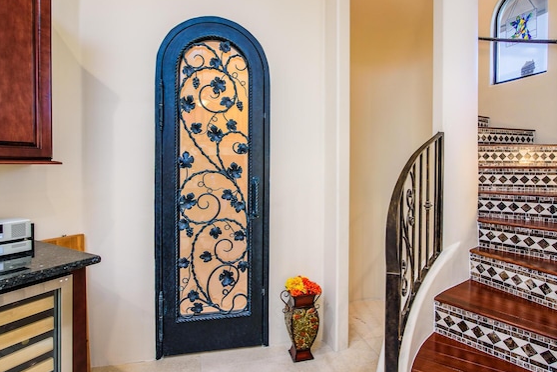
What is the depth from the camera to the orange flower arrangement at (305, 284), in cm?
250.8
